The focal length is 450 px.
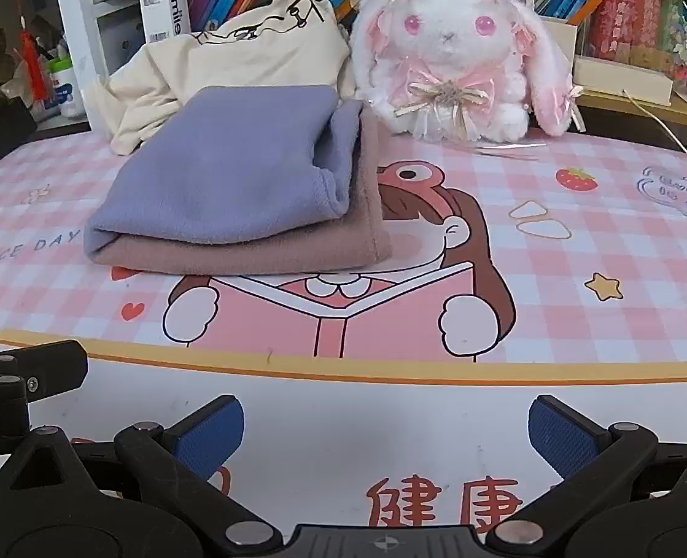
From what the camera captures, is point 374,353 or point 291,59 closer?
point 374,353

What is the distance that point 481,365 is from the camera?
22.5 cm

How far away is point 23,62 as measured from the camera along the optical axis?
2.072ft

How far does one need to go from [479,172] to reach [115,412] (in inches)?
12.94

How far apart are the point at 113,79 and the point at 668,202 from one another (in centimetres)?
62.4

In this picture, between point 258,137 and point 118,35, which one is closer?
point 258,137

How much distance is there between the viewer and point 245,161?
0.304m

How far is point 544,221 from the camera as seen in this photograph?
0.316 m

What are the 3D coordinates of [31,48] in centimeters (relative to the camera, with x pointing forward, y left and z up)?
(50.8, 48.2, 34.8)

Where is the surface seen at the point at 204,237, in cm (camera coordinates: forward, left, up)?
(26.6, 8.3, 2.5)

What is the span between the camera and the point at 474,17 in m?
0.335

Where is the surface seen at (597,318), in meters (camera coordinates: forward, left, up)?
(0.240, -0.149, -0.023)

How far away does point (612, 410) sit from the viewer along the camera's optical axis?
0.194 meters

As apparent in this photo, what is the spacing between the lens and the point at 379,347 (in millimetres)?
240

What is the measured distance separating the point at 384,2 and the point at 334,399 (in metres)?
0.359

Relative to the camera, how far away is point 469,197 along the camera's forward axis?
1.129 ft

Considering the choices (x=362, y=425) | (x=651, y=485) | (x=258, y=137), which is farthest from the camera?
(x=258, y=137)

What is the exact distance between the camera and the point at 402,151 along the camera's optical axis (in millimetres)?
407

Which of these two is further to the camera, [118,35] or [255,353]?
[118,35]

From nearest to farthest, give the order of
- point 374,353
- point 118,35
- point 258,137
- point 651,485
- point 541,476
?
point 651,485 < point 541,476 < point 374,353 < point 258,137 < point 118,35

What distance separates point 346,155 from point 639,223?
23.6cm

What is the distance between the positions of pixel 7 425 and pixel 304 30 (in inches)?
18.99

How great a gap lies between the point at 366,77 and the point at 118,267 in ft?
0.935
